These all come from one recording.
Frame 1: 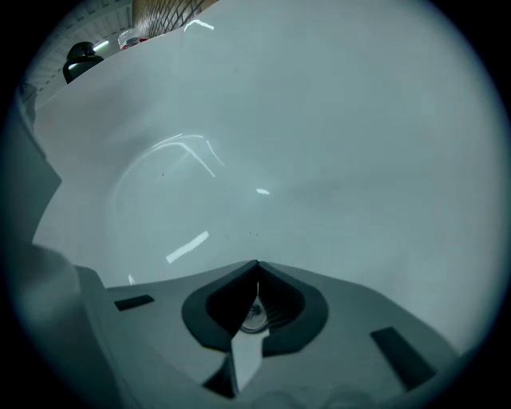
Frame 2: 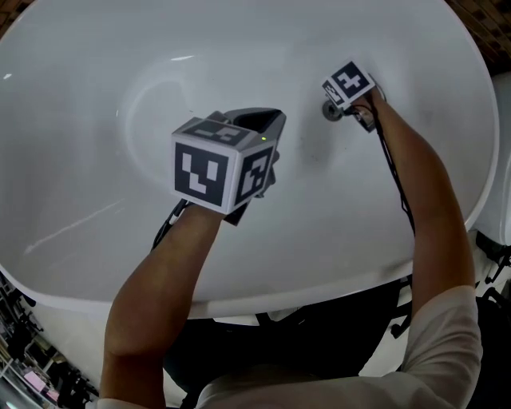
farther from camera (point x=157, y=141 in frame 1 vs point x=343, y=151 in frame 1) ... point x=157, y=141 in frame 1
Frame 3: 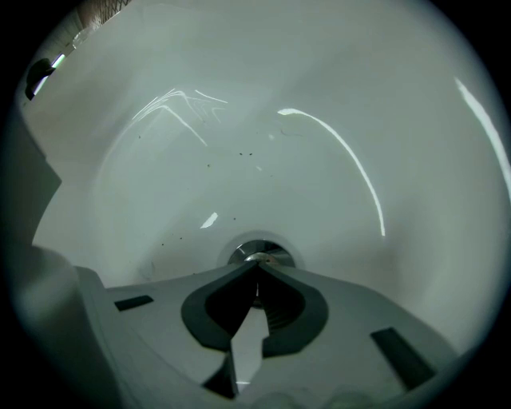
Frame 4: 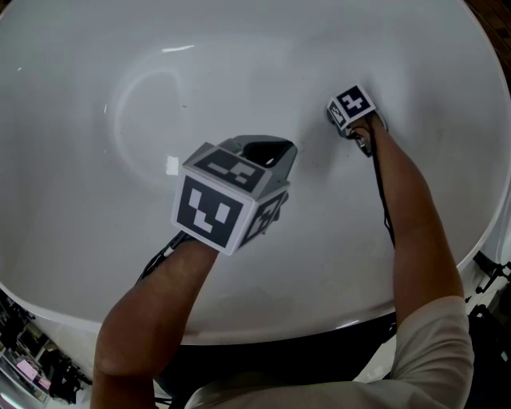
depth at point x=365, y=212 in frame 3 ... 94 millimeters
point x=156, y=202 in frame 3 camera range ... 143 millimeters
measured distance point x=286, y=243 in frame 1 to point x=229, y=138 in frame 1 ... 283 millimeters
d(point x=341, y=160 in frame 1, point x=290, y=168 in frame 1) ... 87 millimeters
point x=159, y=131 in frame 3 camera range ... 180 millimeters
